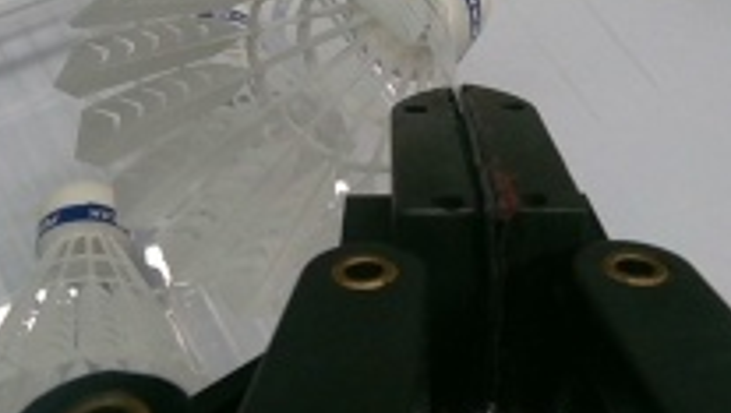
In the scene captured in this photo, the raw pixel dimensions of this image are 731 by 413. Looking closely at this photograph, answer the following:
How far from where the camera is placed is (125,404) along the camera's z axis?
6.6cm

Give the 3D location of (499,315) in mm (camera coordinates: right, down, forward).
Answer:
(16, 13, 89)

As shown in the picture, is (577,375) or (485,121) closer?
(577,375)

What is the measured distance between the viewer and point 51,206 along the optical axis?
0.723ft

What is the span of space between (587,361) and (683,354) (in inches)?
0.48

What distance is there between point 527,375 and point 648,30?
0.829 ft

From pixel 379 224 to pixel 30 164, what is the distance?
19.3cm

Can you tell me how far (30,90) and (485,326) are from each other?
22.5 centimetres

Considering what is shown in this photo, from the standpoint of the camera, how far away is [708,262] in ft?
0.867

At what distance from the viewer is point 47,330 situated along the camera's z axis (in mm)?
182

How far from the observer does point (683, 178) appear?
277 mm

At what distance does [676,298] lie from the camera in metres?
0.073

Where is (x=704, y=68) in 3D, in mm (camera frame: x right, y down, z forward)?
(137, -56, 299)

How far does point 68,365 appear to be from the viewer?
0.172m

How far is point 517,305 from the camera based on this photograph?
0.088m
